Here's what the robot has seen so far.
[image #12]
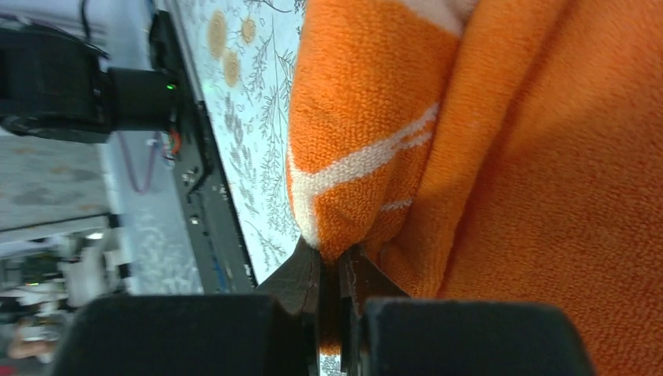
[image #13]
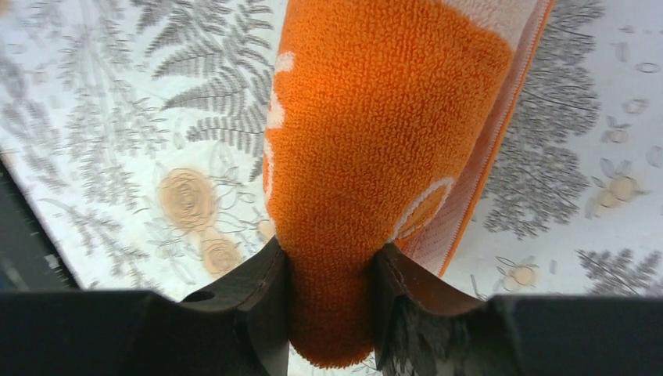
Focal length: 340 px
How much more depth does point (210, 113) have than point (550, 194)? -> Depth-wise, point (210, 113) exceeds point (550, 194) by 28 millimeters.
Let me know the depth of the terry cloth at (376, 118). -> In this image, the depth of the terry cloth at (376, 118) is roughly 94 millimeters.
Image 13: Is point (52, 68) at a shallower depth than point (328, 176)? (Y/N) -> N
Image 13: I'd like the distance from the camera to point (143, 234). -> The depth of point (143, 234) is 218 millimeters.
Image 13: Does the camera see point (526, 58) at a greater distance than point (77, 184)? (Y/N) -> N
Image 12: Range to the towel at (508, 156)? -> The distance between the lens and the towel at (508, 156) is 119 millimeters.
